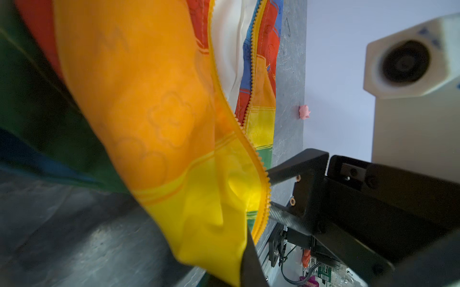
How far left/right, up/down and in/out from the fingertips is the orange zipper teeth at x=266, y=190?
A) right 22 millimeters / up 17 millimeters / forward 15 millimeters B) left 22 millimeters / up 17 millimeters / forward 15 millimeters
A) right 22 millimeters / up 17 millimeters / forward 15 millimeters
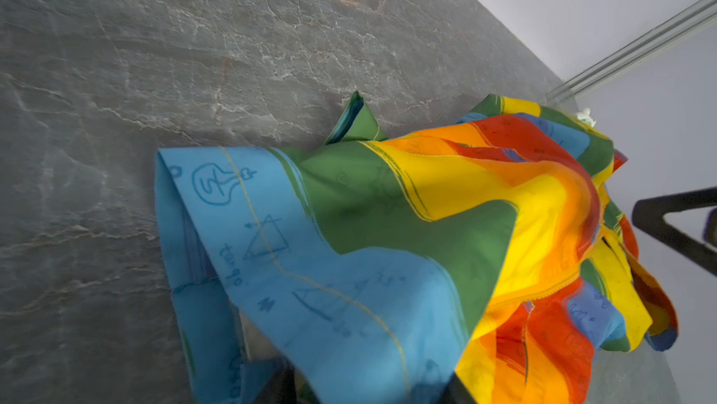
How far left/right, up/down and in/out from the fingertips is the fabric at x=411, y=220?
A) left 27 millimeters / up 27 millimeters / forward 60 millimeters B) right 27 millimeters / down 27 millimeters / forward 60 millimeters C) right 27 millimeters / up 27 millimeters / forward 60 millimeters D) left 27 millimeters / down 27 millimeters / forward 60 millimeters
C) right 27 millimeters / up 27 millimeters / forward 60 millimeters
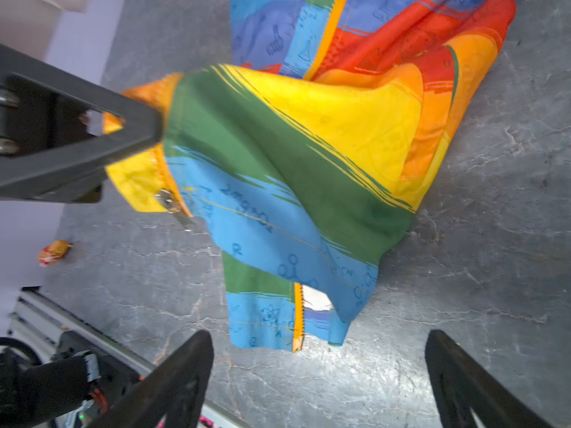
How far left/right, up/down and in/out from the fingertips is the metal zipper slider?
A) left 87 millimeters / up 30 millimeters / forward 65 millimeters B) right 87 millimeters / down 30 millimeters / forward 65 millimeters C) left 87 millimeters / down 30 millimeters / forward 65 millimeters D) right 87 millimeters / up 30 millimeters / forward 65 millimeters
A) left 87 millimeters / up 30 millimeters / forward 65 millimeters
